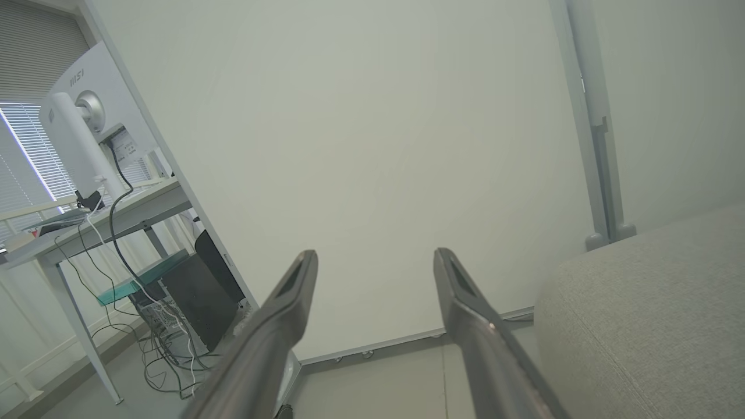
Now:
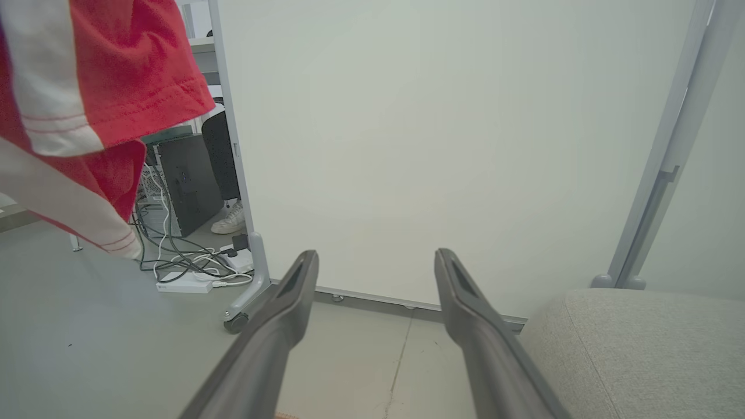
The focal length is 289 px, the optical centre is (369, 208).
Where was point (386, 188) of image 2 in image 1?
[369, 237]
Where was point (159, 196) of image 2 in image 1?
[177, 324]
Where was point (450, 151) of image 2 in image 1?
[408, 184]
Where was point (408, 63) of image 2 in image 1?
[342, 129]
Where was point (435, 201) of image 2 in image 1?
[416, 231]
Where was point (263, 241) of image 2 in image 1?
hidden
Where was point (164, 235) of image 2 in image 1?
[192, 357]
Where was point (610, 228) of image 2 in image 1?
[577, 191]
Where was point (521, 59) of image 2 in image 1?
[430, 89]
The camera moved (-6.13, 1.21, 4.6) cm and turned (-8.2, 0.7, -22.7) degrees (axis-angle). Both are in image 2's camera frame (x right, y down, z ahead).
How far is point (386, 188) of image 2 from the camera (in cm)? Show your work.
Match in image 1: (369, 237)
Lens distortion: small
Corrected for the turn = (369, 237) rotated by (8.2, -0.7, 22.7) degrees = (362, 194)
Disparity in x = 362 - 386 = -24 px
Pixels from centre = 362 - 369 = -7 px
Depth = (focal length * move right - pixels from centre * move ahead) / disparity = (289 * (-6.13) - (-7) * 4.6) / (-24) = (-1771.57 - (-32.2)) / (-24) = -1739.37 / (-24) = 72.5 cm
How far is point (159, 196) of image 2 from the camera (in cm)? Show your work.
Match in image 1: (177, 324)
Lens distortion: small
Corrected for the turn = (177, 324) rotated by (8.2, -0.7, 22.7) degrees = (156, 200)
Disparity in y = 200 - 196 = 4 px, too small to triangulate
Depth: about 123.0 cm
